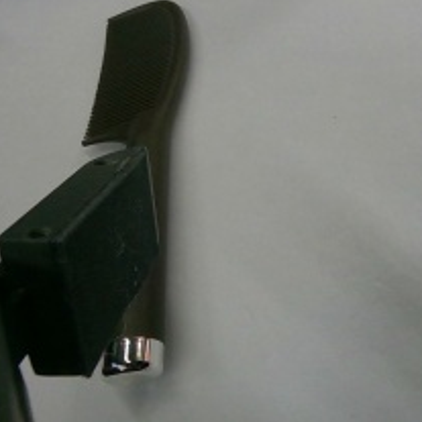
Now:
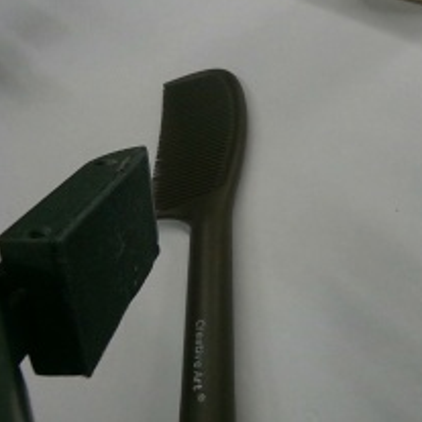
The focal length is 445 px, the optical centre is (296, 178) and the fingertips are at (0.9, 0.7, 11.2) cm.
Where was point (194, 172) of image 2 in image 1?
[133, 96]
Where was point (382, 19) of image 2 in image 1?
out of view
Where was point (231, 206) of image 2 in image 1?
[169, 125]
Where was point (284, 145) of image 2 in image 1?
[225, 67]
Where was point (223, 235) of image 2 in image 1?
[157, 149]
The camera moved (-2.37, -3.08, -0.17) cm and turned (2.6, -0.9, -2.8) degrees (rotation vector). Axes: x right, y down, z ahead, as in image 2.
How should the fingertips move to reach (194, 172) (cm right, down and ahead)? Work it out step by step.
Same point in image 1: (133, 96)
Lens distortion: small
Corrected for the turn = (133, 96) rotated by (-2.6, 0.9, 2.8) degrees = (146, 110)
Shift in y = 110 - 172 = -62 px
Pixels from centre = 110 - 178 = -68 px
Depth = (focal length * move down - pixels from centre * move ahead) / shift = (445 * (-3.08) - (-68) * (-0.17)) / (-62) = (-1370.6 - 11.56) / (-62) = -1382.16 / (-62) = 22.3 cm
Right of the camera = (x - centre x) * depth / focal length = (194 - 296) * 22.3 / 445 = -5.1 cm
Down from the camera = (y - centre y) * depth / focal length = (172 - 178) * 22.3 / 445 = -0.3 cm
From the fingertips = (right, down, depth) - fingertips = (-5.1, -0.3, 22.3) - (0.9, 0.7, 11.2) = (-6.0, -1.0, 11.1) cm
Between the fingers? no
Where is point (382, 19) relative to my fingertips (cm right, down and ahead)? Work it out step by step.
Same point in image 1: out of view, so can't triangulate
Estimated depth: about 27.4 cm
Right of the camera = (x - centre x) * depth / focal length = (382 - 296) * 27.4 / 445 = 5.3 cm
Down from the camera = (y - centre y) * depth / focal length = (19 - 178) * 27.4 / 445 = -9.8 cm
From the fingertips = (right, down, depth) - fingertips = (5.3, -9.8, 27.4) - (0.9, 0.7, 11.2) = (4.4, -10.5, 16.2) cm
Between the fingers? no
